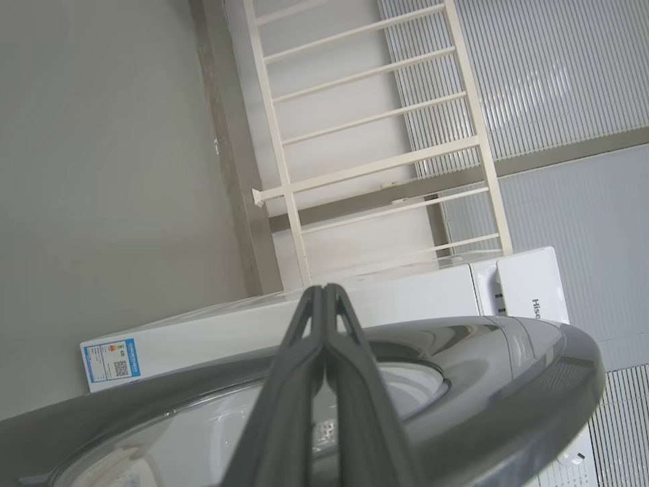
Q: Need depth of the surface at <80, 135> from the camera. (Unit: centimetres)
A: Approx. 64.3 centimetres.
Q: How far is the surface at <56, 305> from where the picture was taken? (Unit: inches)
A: Approx. 21.6 inches.
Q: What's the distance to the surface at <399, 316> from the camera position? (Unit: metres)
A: Approx. 0.465 metres.
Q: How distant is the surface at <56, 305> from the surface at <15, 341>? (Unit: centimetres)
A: Approx. 7.9 centimetres.
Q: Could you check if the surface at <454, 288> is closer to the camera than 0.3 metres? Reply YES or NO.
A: NO.
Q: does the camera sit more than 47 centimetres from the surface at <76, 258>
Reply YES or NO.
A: YES.
